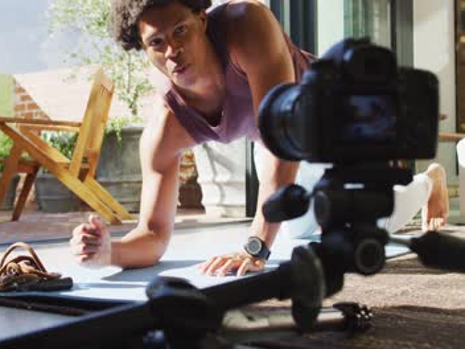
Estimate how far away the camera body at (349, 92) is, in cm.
61.6
